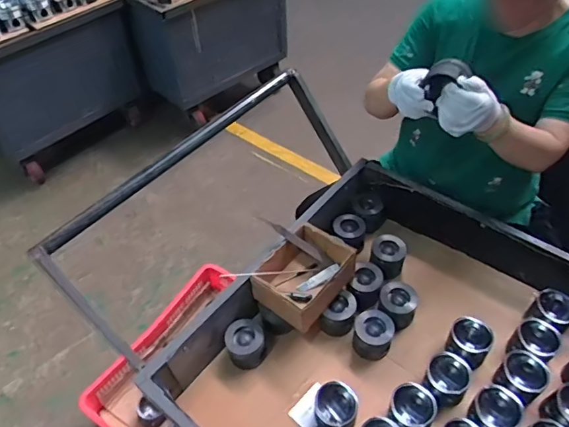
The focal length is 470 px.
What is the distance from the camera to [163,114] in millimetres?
2320

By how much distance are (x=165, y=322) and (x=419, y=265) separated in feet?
2.853

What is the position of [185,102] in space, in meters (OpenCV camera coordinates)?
(-0.463, -0.519, 2.202)

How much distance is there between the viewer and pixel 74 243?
197.5 cm

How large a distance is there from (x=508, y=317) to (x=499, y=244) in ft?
0.552

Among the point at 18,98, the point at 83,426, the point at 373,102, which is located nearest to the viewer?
the point at 373,102

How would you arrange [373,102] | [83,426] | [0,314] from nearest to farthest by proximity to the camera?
[373,102]
[83,426]
[0,314]

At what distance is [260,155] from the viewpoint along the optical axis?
2224 mm

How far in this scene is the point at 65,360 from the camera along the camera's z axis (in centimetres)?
159.5

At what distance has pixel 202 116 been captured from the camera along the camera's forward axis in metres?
2.285

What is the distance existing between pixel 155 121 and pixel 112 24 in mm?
498

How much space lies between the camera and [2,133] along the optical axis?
2.007 metres

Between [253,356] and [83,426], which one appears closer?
[253,356]

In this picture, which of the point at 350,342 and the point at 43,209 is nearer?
the point at 350,342

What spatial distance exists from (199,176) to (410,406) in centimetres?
143.0

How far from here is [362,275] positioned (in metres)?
1.084

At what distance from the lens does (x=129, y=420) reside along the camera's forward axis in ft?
4.671

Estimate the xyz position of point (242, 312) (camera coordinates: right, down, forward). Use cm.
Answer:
(-9.4, 22.0, 104.5)

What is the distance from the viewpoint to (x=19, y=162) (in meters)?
2.146

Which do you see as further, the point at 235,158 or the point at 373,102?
the point at 235,158

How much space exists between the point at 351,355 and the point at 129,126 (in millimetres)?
1782

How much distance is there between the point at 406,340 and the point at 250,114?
5.088 ft

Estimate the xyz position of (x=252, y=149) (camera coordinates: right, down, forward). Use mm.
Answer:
(-151, -301, 2206)
